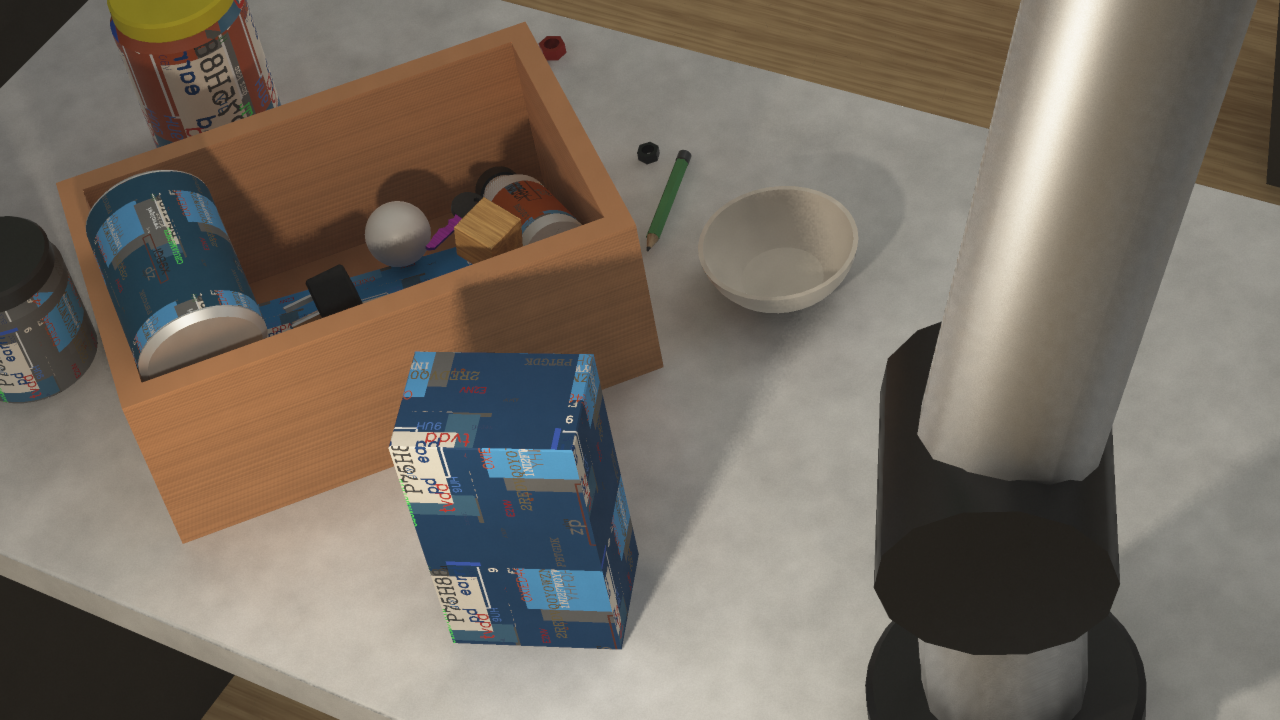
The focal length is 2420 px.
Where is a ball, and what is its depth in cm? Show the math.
Location: (397, 234)
Opposite edges: (365, 234), (430, 234)
Apparent size = 430 - 365 = 65 px
Physical size ≈ 3.9 cm
Depth = focal length * physical size / apparent size = 2420 * 3.9 / 65 = 145.2 cm
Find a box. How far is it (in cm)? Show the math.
Location: (517, 497)
Opposite edges: (414, 524), (621, 477)
Apparent size = sqrt((621 - 414)^2 + (524 - 477)^2) = 212 px
Physical size ≈ 11.4 cm
Depth = focal length * physical size / apparent size = 2420 * 11.4 / 212 = 130.1 cm
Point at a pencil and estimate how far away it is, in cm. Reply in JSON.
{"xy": [668, 197], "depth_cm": 153.0}
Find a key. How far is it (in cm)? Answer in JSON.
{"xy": [458, 211], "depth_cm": 146.7}
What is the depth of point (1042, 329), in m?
0.969
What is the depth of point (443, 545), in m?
1.261
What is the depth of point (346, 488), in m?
1.415
